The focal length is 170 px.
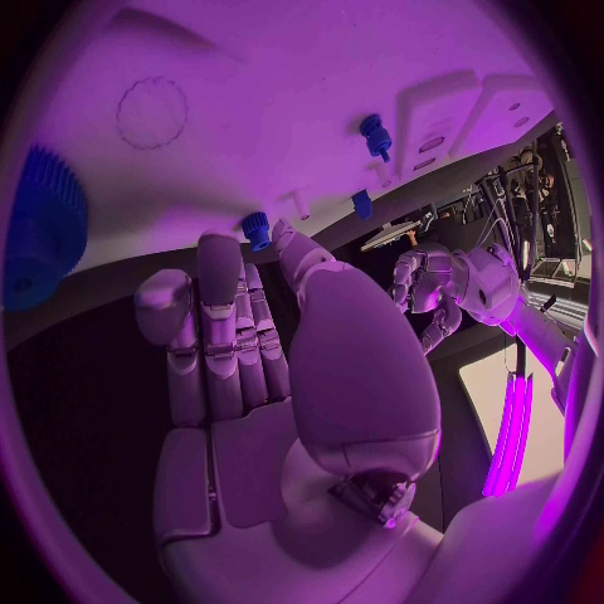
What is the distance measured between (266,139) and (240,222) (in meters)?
0.078

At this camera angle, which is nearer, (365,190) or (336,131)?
(336,131)

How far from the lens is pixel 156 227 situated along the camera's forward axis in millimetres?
80

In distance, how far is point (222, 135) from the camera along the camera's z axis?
0.054m

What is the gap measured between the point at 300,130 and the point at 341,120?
0.024 m

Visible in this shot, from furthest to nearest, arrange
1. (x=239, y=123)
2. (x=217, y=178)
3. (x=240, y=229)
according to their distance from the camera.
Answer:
(x=240, y=229), (x=217, y=178), (x=239, y=123)

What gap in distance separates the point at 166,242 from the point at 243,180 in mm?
68

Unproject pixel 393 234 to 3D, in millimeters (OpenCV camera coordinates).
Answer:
(892, -501, 1388)

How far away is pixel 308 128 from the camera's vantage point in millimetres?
71

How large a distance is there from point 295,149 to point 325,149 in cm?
2.3

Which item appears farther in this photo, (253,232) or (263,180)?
(253,232)

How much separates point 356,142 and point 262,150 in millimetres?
67

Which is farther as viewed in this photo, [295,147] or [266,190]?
[266,190]

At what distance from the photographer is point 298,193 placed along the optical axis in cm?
13.1

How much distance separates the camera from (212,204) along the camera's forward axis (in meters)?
0.095

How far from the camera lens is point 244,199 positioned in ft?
0.358

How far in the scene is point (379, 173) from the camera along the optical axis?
0.133m

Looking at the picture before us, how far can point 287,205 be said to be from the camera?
149mm

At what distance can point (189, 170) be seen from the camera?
6.1cm

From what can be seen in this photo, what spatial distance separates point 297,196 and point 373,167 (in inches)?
3.19

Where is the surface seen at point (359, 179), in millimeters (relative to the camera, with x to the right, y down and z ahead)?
(64, -101, 151)

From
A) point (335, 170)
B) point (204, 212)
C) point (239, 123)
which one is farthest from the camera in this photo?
point (335, 170)

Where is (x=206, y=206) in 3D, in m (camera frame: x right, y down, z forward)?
(-0.058, -0.049, 0.094)
